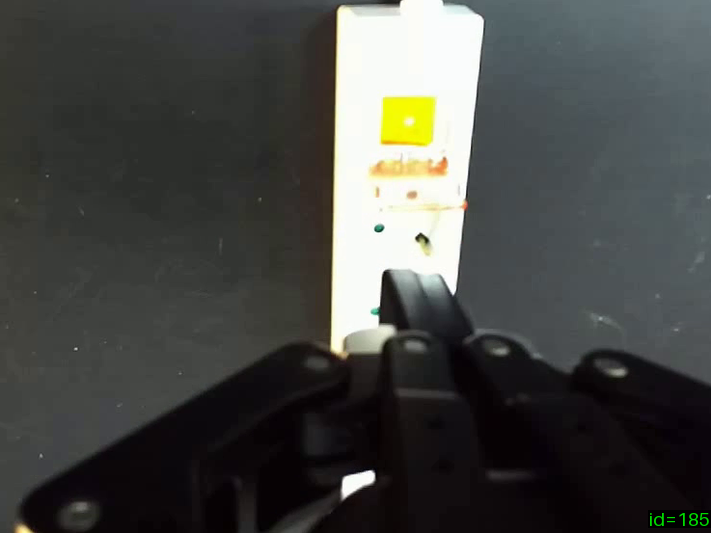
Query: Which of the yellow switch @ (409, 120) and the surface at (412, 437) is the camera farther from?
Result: The yellow switch @ (409, 120)
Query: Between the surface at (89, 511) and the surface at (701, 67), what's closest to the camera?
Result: The surface at (89, 511)
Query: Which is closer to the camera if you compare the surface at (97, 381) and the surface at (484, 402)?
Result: The surface at (484, 402)
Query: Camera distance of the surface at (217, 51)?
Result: 28.7 cm
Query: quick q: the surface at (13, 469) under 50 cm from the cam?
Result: Yes
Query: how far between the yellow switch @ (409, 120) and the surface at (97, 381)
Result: 20.4 cm
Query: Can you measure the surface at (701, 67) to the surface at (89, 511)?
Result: 32.2 cm
